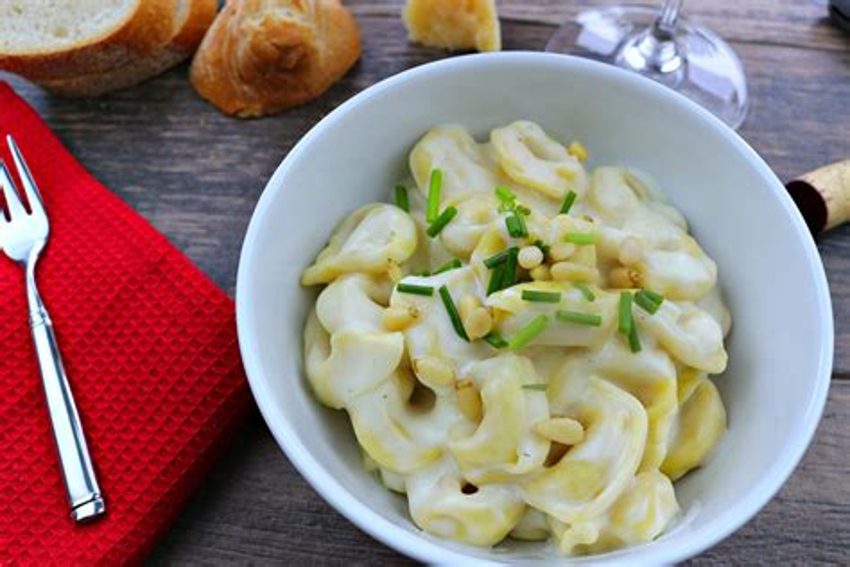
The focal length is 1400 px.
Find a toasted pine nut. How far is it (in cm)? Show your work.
Position in the image: (560, 431)
Edge pixels: (535, 427), (583, 433)
Size in the image = √((583 − 535)² + (433 − 427)²) = 48 px
Real size ≈ 1.3 cm
Depth = focal length × real size ÷ size in the image = 1400 × 1.3 ÷ 48 = 37.9 cm
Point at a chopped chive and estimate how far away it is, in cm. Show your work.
Position in the image: (452, 313)
Edge pixels: (442, 287), (467, 341)
Size in the image = √((467 − 442)² + (341 − 287)²) = 60 px
Real size ≈ 1.6 cm
Depth = focal length × real size ÷ size in the image = 1400 × 1.6 ÷ 60 = 37.3 cm
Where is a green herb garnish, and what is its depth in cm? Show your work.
Position in the image: (434, 194)
Edge pixels: (431, 221), (438, 169)
Size in the image = √((438 − 431)² + (221 − 169)²) = 52 px
Real size ≈ 1.6 cm
Depth = focal length × real size ÷ size in the image = 1400 × 1.6 ÷ 52 = 43.1 cm
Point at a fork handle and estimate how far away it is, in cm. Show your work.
Position in the image: (65, 417)
Edge pixels: (29, 282), (90, 519)
Size in the image = √((90 − 29)² + (519 − 282)²) = 245 px
Real size ≈ 7.2 cm
Depth = focal length × real size ÷ size in the image = 1400 × 7.2 ÷ 245 = 41.1 cm
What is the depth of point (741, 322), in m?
0.425
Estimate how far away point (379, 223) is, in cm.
42.2
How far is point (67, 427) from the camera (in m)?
0.416
